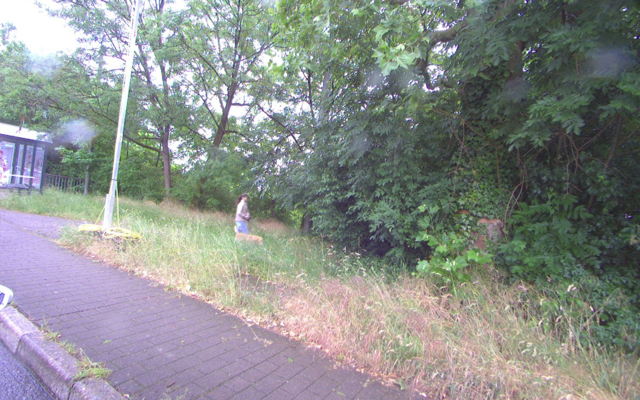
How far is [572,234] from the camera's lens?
3.68m

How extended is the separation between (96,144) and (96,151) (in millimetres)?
458

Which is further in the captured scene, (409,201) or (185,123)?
(185,123)

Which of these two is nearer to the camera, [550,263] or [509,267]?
[550,263]

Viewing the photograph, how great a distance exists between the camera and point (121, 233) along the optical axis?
5.62 m

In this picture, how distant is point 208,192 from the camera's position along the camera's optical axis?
16910mm

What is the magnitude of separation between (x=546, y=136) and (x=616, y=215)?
1.63 m

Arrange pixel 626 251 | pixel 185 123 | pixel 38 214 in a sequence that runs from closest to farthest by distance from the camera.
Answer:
pixel 626 251, pixel 38 214, pixel 185 123

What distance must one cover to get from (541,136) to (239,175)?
12.2 meters

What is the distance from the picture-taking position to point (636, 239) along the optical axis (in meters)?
3.13

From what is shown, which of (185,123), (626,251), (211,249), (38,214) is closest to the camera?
(626,251)

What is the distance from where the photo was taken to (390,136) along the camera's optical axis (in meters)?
4.19

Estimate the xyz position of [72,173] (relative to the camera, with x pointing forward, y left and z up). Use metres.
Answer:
(19.69, 14.91, 2.05)

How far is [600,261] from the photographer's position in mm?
3450

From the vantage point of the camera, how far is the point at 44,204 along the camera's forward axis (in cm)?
1086

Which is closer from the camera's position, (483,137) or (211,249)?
(483,137)

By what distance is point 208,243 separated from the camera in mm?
7296

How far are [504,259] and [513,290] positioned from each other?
1.23ft

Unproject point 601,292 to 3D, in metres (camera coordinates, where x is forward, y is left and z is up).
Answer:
(3.21, -2.73, -0.78)

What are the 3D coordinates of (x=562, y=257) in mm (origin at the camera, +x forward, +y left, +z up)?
(3692, -2702, -529)

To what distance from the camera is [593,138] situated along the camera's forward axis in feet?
12.8

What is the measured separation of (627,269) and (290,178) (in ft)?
34.3

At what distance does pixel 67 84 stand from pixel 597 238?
1752 centimetres
